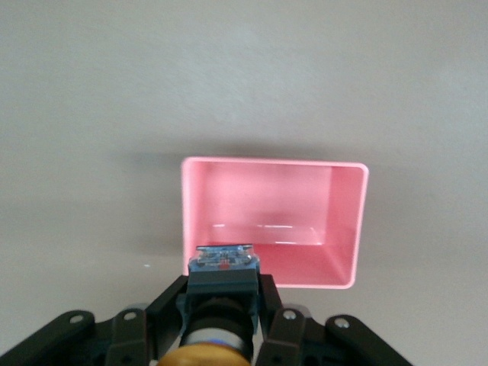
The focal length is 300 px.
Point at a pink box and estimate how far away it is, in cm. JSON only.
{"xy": [295, 209], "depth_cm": 31.0}
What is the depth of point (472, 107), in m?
0.289
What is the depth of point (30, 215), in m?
0.312
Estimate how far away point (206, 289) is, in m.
0.130
